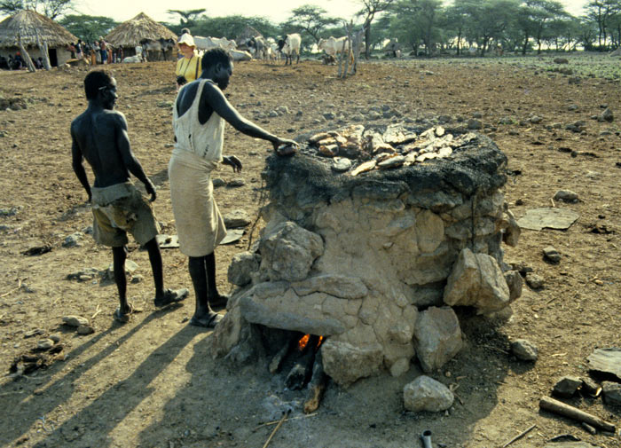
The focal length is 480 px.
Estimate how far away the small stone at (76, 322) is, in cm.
362.1
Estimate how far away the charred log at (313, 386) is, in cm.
274.8
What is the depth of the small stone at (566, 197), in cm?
567.2
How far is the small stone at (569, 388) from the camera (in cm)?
273.0
